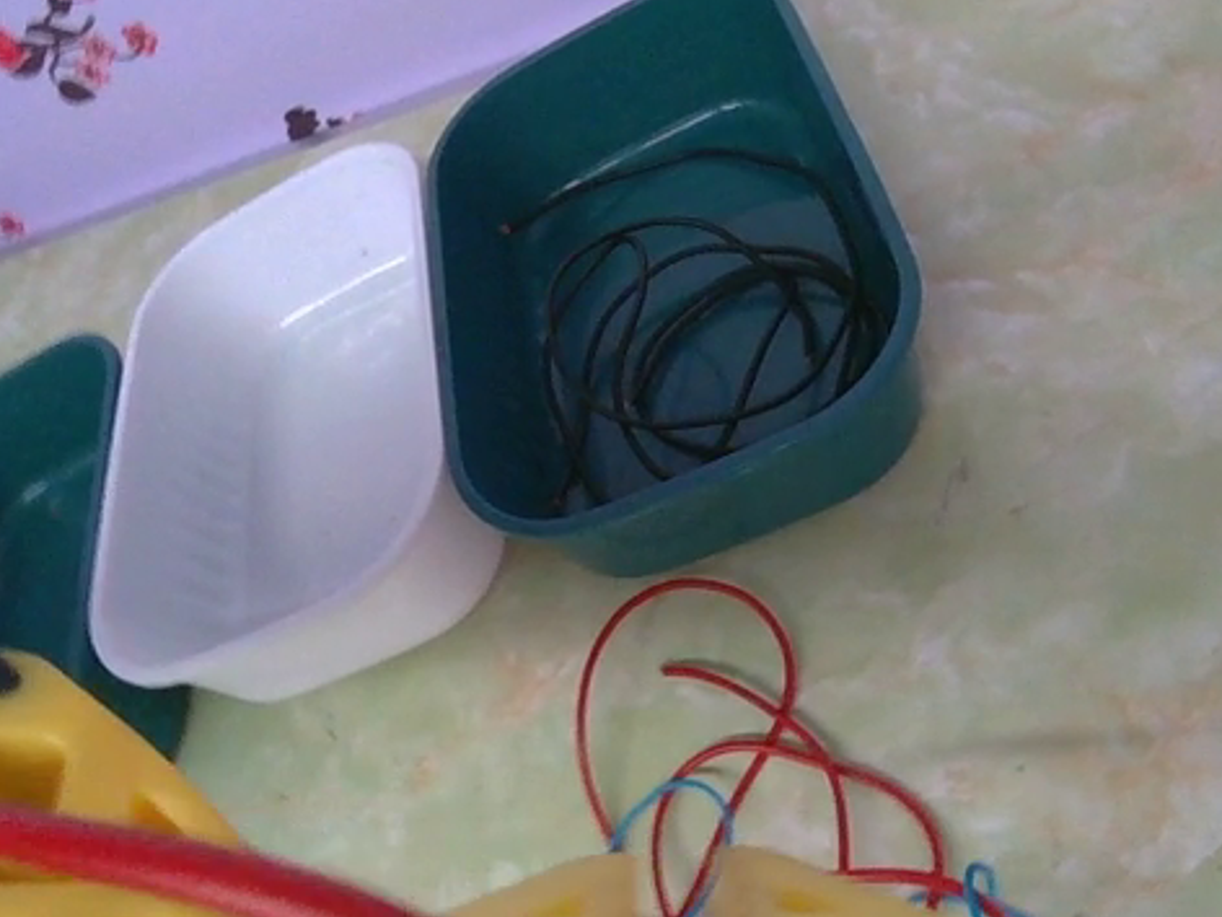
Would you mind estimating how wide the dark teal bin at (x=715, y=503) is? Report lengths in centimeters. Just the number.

16.5

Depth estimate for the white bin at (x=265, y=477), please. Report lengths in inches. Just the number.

18.8

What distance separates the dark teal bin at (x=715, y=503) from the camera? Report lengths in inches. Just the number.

12.4

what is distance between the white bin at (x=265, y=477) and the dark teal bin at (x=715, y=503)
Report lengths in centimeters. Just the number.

26.3

